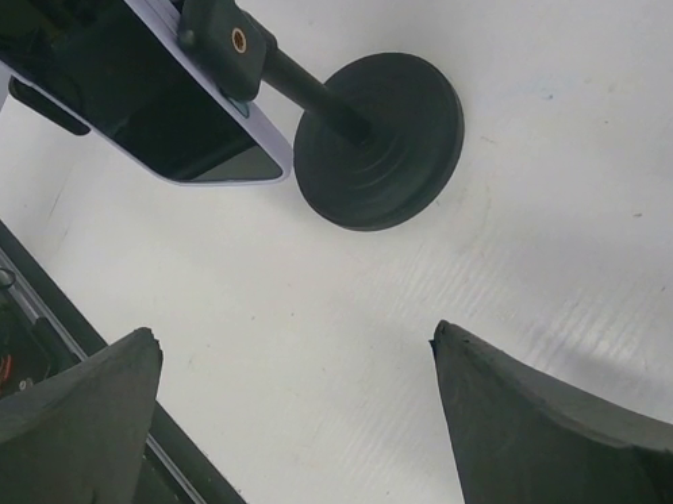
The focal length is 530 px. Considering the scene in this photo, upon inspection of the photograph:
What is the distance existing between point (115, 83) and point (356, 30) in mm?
225

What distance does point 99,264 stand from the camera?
1.534ft

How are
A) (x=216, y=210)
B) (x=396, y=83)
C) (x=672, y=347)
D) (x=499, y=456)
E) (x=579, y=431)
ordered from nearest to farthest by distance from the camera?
(x=579, y=431) → (x=499, y=456) → (x=672, y=347) → (x=396, y=83) → (x=216, y=210)

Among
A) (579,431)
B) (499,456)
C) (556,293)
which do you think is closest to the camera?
(579,431)

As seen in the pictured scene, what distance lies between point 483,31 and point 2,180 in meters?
0.56

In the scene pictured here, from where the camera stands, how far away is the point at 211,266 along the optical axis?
1.293 feet

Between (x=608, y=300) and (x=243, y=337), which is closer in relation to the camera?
(x=608, y=300)

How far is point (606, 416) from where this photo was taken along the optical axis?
0.08 metres

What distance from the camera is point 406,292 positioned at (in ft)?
1.02

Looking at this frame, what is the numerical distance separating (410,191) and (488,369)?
0.21 metres

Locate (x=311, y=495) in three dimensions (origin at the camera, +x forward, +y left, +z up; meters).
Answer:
(0.313, 0.015, -0.148)

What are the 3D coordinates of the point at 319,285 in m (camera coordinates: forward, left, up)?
(0.341, 0.011, -0.022)

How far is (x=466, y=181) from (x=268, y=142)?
0.14 meters

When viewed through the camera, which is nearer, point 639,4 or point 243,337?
point 639,4

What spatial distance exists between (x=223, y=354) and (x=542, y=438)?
310mm

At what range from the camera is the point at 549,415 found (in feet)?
0.28

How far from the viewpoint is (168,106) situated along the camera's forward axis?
193mm

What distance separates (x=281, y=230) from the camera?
366 mm

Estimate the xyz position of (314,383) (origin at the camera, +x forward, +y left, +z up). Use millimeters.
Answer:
(328, 14, -82)

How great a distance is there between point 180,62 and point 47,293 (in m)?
0.42

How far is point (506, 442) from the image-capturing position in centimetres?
10.0

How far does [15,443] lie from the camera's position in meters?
0.07

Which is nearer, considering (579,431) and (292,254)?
(579,431)
